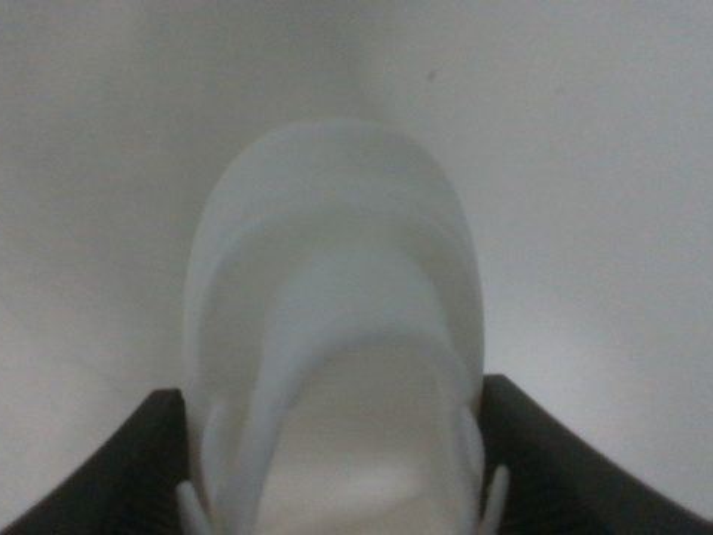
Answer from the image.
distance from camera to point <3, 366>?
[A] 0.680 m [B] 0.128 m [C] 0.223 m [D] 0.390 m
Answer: [B] 0.128 m
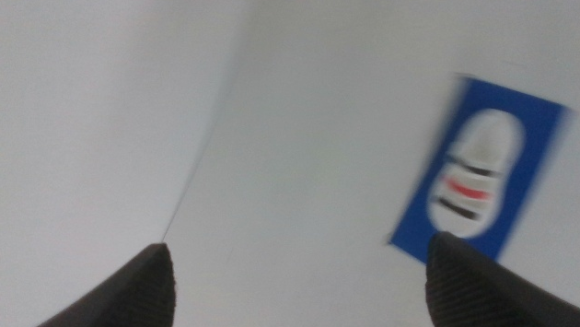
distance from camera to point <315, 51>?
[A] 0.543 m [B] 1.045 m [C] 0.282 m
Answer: [A] 0.543 m
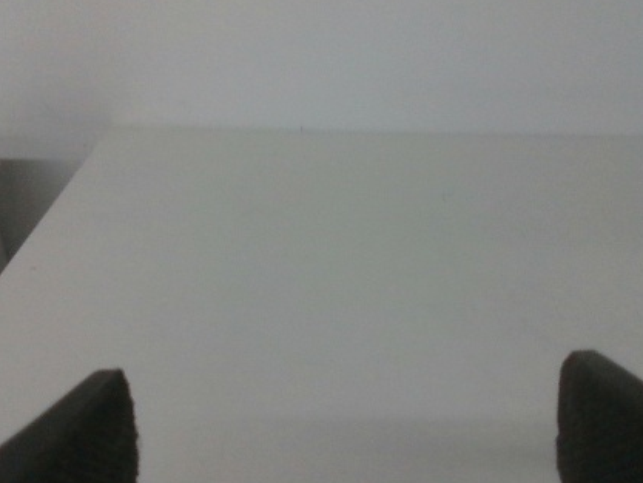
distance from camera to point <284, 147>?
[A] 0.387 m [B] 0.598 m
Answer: [B] 0.598 m
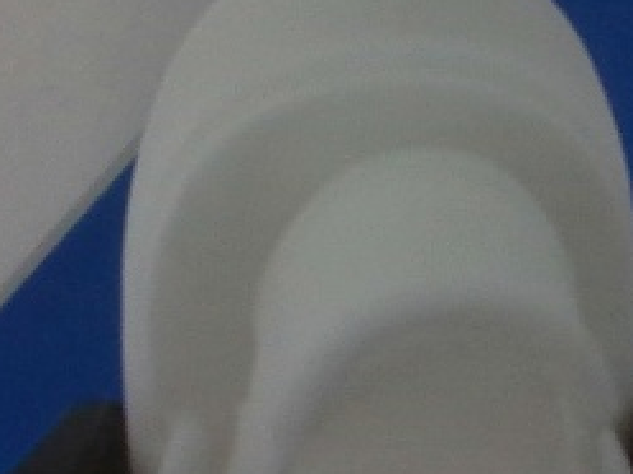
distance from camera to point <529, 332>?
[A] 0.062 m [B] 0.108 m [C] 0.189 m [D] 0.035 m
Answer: [B] 0.108 m
